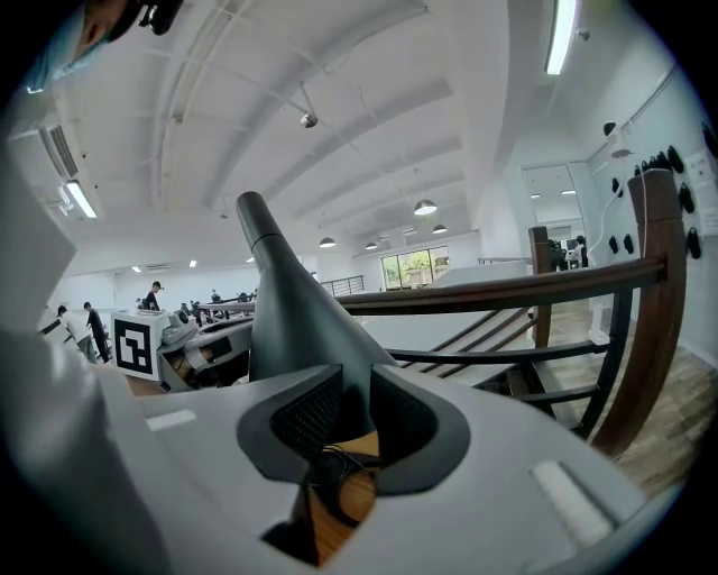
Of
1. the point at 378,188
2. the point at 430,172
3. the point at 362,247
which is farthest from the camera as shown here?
the point at 362,247

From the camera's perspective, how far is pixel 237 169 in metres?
2.86

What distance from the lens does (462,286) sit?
460 mm

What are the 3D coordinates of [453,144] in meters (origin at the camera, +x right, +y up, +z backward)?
(2.325, 3.261, -2.994)

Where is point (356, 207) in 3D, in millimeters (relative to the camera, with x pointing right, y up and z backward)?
(45, 2660, -5668)

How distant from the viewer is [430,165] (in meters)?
3.74

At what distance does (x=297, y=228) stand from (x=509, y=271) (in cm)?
604.6

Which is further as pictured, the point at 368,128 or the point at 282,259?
the point at 368,128

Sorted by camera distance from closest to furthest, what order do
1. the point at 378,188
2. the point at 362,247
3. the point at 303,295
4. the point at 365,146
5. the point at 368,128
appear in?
the point at 303,295 < the point at 368,128 < the point at 365,146 < the point at 378,188 < the point at 362,247

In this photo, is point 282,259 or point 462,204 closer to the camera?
point 282,259

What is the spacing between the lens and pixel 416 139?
2964 mm

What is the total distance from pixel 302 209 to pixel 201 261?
382.1 centimetres

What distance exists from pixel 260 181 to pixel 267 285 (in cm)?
487.7

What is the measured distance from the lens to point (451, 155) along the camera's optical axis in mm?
3307

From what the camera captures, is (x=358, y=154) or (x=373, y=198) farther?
(x=373, y=198)

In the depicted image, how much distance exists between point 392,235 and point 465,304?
21.573 feet

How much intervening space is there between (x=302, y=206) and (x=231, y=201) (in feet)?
7.33

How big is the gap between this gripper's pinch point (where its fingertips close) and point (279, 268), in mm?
99

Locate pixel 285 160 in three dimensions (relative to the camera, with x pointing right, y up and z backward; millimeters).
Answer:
(-1546, 2742, -3150)

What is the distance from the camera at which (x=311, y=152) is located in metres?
3.11

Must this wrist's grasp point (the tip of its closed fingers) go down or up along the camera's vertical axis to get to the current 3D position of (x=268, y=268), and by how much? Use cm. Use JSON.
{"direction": "up", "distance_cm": 6.6}

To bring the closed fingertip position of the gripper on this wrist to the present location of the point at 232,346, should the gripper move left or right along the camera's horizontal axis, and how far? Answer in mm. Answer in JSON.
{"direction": "left", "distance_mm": 137}

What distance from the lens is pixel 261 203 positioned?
203mm

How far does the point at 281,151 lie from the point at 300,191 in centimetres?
165.0

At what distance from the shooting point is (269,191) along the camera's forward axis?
4.13 m

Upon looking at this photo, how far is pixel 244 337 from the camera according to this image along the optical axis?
17.8 cm

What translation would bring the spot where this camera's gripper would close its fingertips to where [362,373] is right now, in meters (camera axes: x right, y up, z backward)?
(0.013, -0.012, -0.007)
